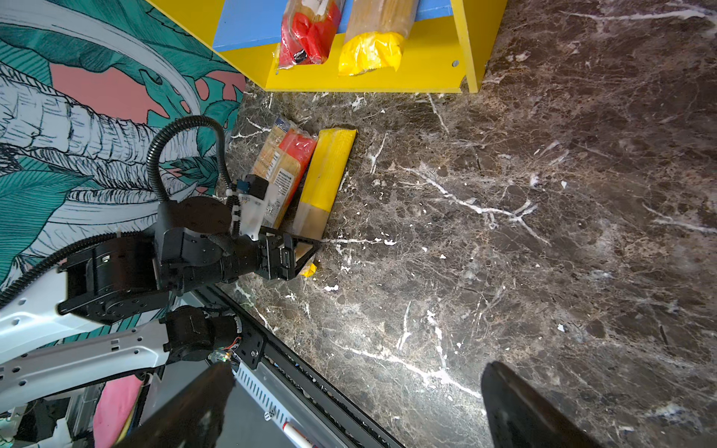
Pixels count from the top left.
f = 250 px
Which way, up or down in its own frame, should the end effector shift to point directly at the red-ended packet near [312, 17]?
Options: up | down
up
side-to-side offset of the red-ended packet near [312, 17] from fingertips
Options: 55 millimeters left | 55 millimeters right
55 millimeters left
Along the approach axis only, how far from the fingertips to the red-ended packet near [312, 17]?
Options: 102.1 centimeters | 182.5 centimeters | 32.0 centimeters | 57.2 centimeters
32.0 centimeters
